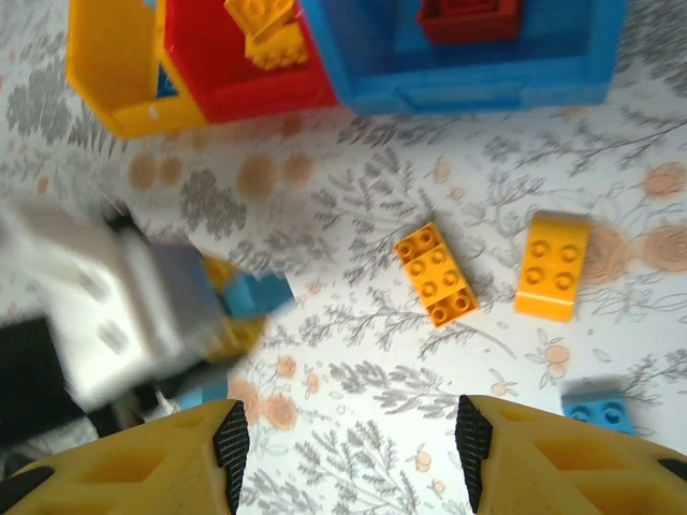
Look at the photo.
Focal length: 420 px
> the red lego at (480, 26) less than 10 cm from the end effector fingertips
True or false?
False
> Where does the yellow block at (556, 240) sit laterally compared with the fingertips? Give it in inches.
4.8 in to the right
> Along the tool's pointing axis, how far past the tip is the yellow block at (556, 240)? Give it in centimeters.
15.4 cm
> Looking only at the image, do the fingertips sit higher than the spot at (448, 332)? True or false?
False
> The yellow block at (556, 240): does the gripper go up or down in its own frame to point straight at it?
Down
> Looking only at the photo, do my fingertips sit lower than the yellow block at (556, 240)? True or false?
True
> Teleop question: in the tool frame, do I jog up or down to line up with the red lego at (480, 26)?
Up
